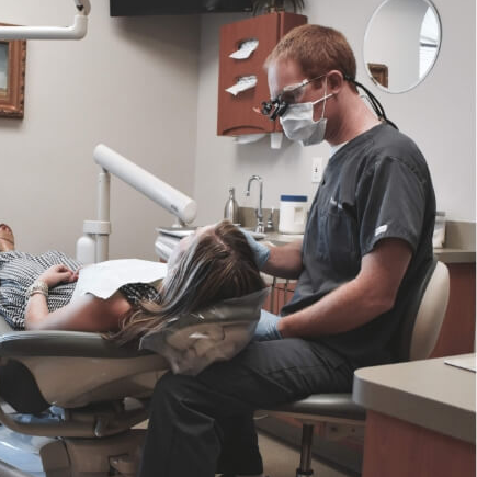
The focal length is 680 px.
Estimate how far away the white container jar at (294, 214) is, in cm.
315.4
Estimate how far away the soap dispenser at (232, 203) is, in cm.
358.8
